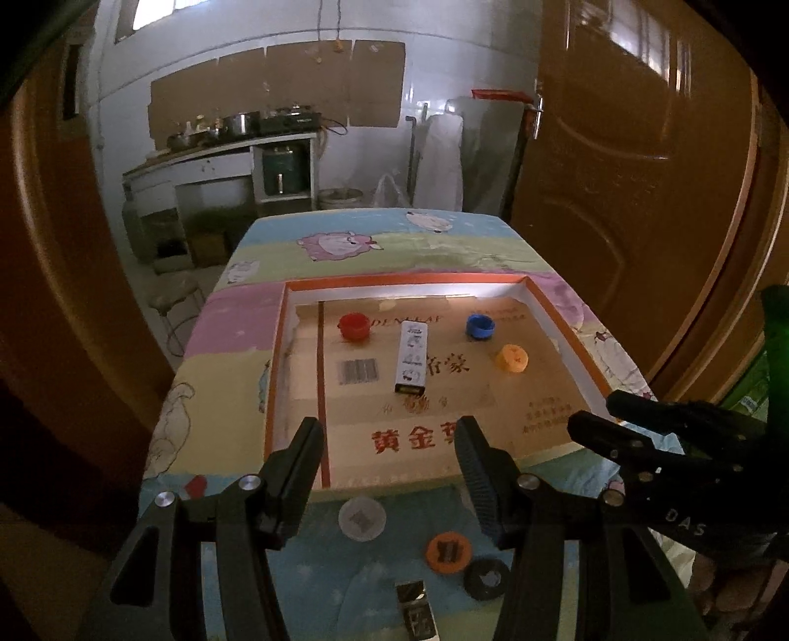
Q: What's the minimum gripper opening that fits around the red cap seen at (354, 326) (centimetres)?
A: 3.2 centimetres wide.
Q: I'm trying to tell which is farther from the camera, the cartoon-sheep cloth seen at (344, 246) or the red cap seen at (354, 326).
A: My answer is the cartoon-sheep cloth.
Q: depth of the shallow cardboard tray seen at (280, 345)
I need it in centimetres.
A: Roughly 26.2 centimetres.
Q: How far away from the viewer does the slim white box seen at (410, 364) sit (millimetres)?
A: 259 millimetres from the camera.
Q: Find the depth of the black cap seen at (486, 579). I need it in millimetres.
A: Approximately 140 millimetres.
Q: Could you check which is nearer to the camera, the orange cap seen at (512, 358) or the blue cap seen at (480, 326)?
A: The orange cap is closer to the camera.
